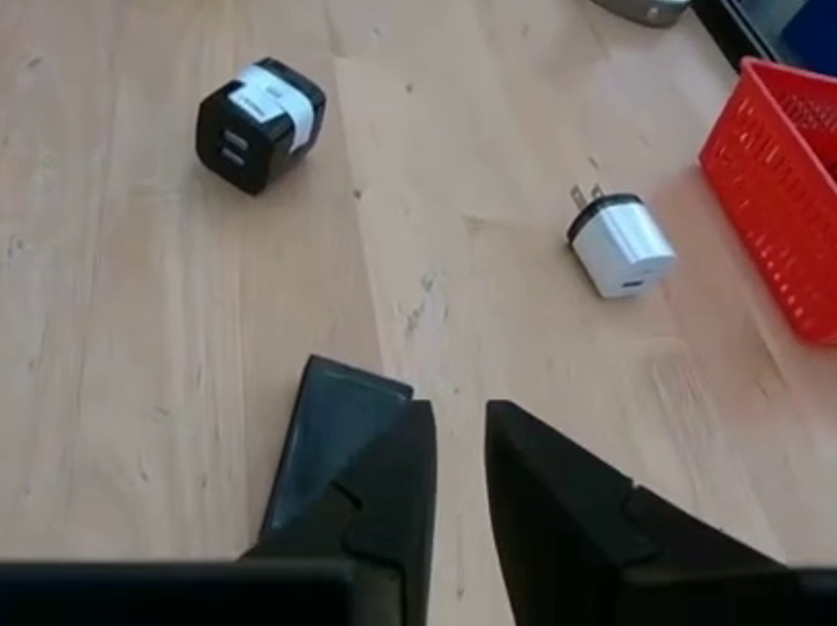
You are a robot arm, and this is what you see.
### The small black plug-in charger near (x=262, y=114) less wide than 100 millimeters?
yes

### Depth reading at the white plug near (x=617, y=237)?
270 millimeters

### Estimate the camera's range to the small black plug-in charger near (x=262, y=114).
235 millimeters

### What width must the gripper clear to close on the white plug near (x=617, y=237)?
33 millimeters

